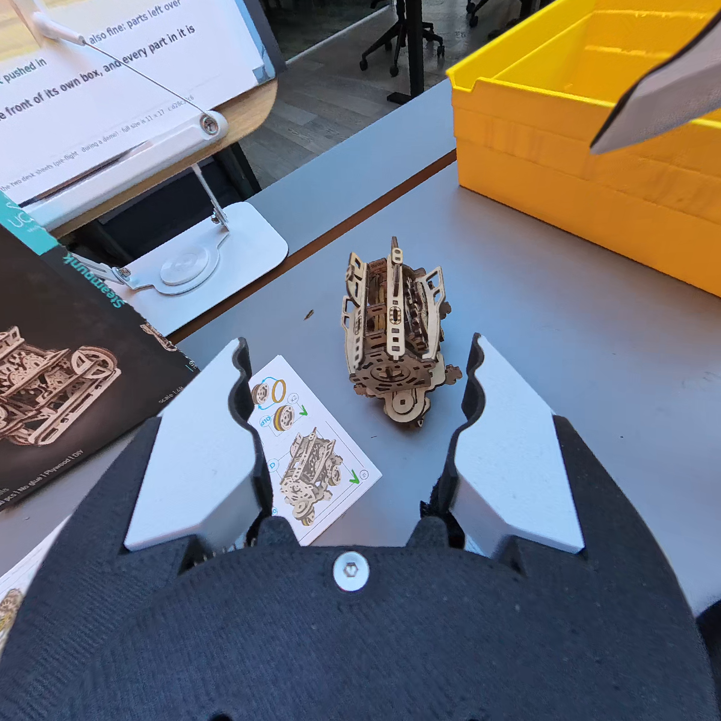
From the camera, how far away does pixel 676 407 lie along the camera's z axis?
19.0cm

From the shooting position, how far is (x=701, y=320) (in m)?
0.213

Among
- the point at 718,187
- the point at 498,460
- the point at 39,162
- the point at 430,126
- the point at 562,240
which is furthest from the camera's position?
the point at 430,126

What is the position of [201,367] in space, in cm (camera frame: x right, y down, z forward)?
(-15.3, 0.6, 29.0)

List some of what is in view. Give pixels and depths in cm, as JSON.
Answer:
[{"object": "grey table", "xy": [566, 351], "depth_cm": 22.3}, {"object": "half-built wooden model", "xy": [396, 337], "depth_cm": 16.9}, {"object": "instruction card", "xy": [312, 441], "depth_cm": 23.0}]

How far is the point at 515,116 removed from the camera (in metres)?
0.237

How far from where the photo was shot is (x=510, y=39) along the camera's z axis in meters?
0.273

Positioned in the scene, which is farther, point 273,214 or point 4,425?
point 273,214

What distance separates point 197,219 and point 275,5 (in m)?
4.947

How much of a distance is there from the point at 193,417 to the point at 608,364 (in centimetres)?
25.5

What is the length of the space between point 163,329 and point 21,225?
0.524ft

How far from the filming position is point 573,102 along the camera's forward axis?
200 mm

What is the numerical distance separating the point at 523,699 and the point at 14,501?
375 millimetres

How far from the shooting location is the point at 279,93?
8.908ft

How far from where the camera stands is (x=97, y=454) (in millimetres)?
264

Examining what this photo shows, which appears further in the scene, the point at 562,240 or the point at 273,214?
the point at 273,214

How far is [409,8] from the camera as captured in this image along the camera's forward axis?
1654mm

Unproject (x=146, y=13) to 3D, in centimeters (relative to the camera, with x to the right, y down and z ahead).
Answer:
(-13.5, -21.9, 19.1)
